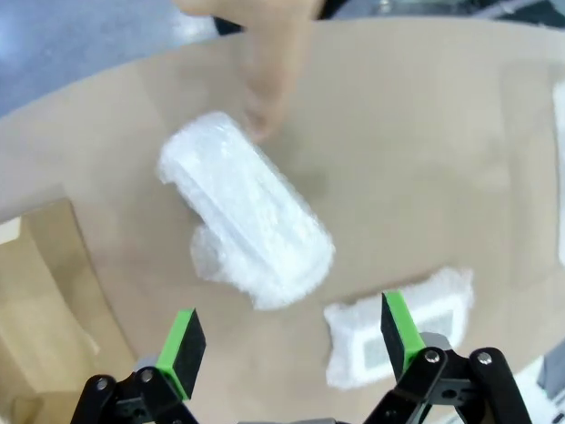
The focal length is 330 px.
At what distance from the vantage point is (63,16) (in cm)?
93.0

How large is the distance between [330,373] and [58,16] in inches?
57.63

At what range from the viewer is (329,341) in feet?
1.178

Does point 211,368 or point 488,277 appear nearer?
point 211,368

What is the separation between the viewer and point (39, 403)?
29.4 cm

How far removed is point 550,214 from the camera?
394mm

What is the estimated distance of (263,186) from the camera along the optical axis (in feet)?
0.760

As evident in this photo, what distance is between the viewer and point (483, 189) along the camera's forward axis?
0.358 metres

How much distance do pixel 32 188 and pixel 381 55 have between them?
15.15 inches

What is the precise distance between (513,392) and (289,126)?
0.912ft

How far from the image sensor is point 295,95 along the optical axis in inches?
11.82

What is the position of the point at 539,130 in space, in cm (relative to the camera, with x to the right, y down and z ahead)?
(36.8, -11.8, 36.1)

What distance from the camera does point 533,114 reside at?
35.5 centimetres

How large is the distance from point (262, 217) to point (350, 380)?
212 millimetres

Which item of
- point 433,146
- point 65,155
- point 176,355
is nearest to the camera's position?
point 176,355

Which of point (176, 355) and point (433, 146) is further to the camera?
point (433, 146)

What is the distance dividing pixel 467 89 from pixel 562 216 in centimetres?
27.9

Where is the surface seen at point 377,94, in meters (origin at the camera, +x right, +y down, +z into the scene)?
(0.096, -0.120, 0.313)

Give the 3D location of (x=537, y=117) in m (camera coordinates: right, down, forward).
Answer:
(0.361, -0.135, 0.357)

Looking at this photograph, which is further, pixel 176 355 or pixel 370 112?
pixel 370 112

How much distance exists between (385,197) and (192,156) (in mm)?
208

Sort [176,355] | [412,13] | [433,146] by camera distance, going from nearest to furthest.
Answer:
1. [176,355]
2. [433,146]
3. [412,13]

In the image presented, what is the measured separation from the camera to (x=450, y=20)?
31.0 centimetres
